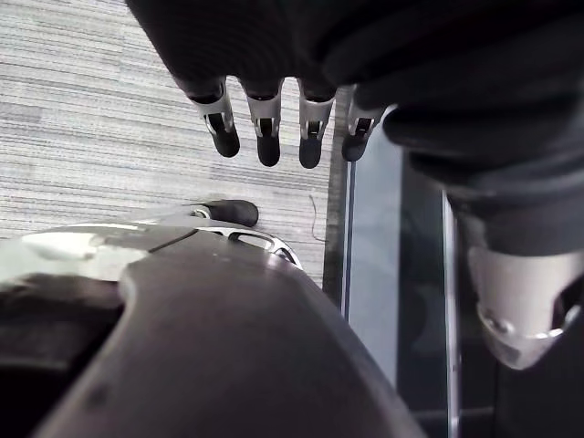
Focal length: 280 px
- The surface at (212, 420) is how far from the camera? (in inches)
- Approximately 2.1 inches
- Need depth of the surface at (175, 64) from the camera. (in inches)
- Approximately 3.1 inches
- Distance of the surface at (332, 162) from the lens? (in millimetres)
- Approximately 603 millimetres
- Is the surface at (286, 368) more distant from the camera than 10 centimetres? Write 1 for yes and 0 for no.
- 0
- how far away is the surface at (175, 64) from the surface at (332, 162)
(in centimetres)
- Approximately 54.2 centimetres
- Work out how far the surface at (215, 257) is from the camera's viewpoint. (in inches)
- Approximately 4.6 inches
